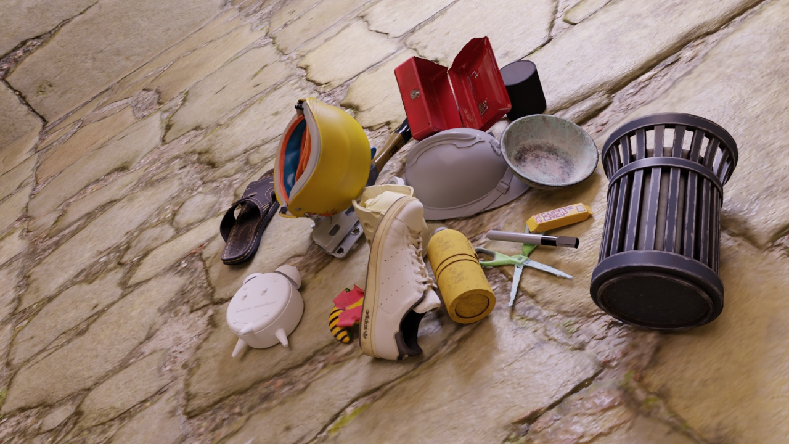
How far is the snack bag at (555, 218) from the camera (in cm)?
85.6
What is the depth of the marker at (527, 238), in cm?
84.6
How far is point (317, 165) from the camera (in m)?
0.932
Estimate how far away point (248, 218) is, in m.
1.157
